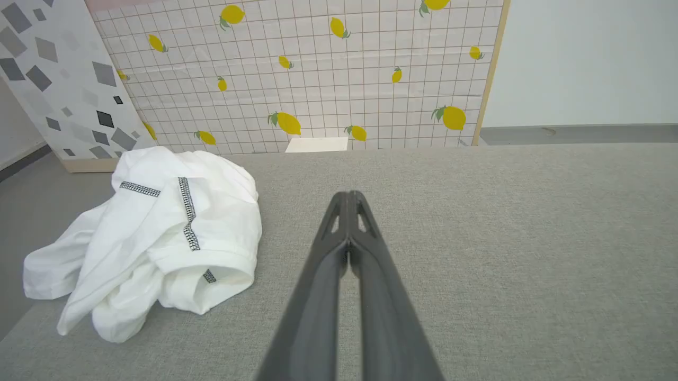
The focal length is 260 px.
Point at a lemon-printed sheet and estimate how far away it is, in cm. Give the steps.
Location: (248, 74)
Opposite edges: (119, 77), (487, 77)
Size in the image = 487 - 119 = 368 px
Real size ≈ 125.4 cm
Distance from the camera = focal length · real size / size in the image = 260 · 125.4 / 368 = 88.6 cm
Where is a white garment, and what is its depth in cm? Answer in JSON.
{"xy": [161, 245], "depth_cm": 21.4}
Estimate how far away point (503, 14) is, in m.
0.71
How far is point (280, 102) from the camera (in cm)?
91.2
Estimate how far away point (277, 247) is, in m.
0.28
